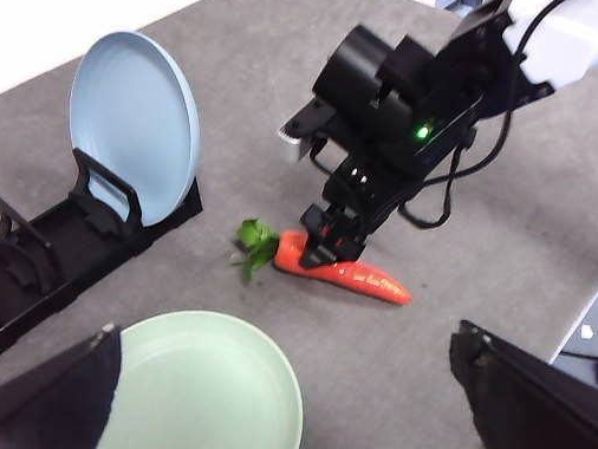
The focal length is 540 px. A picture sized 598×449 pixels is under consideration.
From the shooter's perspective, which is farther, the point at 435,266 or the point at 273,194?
the point at 273,194

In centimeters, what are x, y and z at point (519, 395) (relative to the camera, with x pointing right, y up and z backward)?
(4.2, -3.3, -10.3)

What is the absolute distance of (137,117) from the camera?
1.858ft

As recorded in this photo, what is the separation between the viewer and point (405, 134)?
383mm

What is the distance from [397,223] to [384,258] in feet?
0.173

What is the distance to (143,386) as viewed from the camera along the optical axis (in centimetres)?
46.4

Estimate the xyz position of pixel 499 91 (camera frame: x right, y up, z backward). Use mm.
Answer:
(133, 88, -363)

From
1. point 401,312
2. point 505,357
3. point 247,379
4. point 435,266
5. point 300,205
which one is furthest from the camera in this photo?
point 300,205

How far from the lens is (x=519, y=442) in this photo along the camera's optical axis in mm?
104

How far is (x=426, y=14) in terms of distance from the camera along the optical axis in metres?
0.925

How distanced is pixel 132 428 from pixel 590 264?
467mm

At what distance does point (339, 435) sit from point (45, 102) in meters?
0.622

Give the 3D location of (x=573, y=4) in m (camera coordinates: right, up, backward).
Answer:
(0.159, 0.128, -0.318)

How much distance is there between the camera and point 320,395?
463 millimetres

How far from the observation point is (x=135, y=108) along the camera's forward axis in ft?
1.856

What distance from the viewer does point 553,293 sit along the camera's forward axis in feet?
1.741

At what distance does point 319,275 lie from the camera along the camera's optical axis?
1.738 ft

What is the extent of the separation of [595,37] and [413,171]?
0.139m

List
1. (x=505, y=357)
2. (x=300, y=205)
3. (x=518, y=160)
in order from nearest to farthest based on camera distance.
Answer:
(x=505, y=357)
(x=300, y=205)
(x=518, y=160)

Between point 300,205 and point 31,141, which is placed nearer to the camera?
point 300,205

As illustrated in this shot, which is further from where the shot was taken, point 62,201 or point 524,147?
point 524,147

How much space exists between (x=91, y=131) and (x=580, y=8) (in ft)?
1.563

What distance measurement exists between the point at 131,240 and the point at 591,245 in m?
0.481
